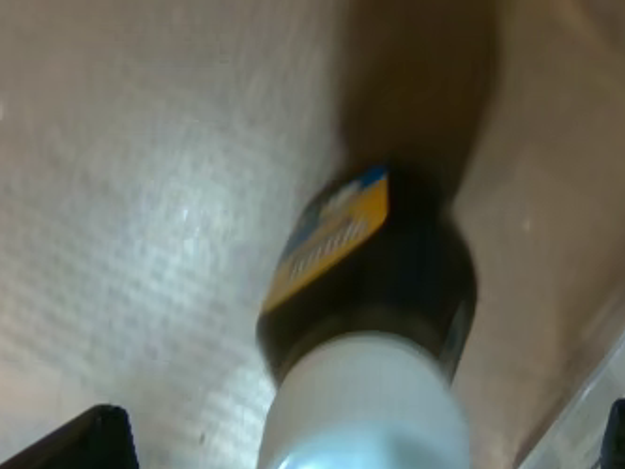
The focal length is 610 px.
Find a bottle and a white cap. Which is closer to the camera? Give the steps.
Bottle: at (368, 310), depth ≈ 10.5 cm
White cap: at (363, 458), depth ≈ 7.6 cm
Depths: 7.6 < 10.5
Answer: white cap
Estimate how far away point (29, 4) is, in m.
0.165
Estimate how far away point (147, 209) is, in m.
0.184
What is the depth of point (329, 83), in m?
0.171
